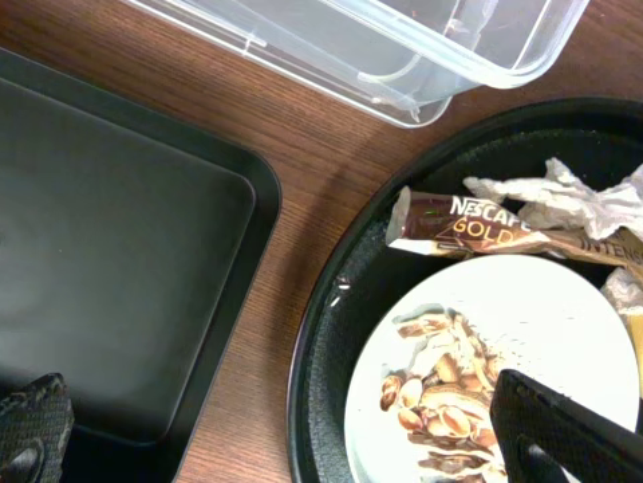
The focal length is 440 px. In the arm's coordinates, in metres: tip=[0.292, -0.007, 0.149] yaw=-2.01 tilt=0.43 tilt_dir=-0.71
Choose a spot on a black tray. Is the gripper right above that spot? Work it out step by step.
Black tray: pixel (600, 134)
Where the gripper would land: (250, 290)
Offset right in the picture ≈ 0.224 m
Offset up in the picture ≈ 0.097 m
Picture right, in the arm's axes = (cos(yaw), sin(yaw)) = (cos(-2.01), sin(-2.01)) = (-0.425, -0.905)
Picture up, in the arm's axes = (-sin(yaw), cos(yaw)) = (0.905, -0.425)
Move = offset right × picture right + offset up × picture up = 0.224 × (-0.425, -0.905) + 0.097 × (0.905, -0.425) = (-0.007, -0.244) m
New position = tip + move = (0.292, -0.007) + (-0.007, -0.244) = (0.285, -0.251) m
Distance to move = √((-0.007)² + (-0.244)²) = 0.244 m
Lined up (within 0.02 m)? 0.244 ≥ 0.02, so no
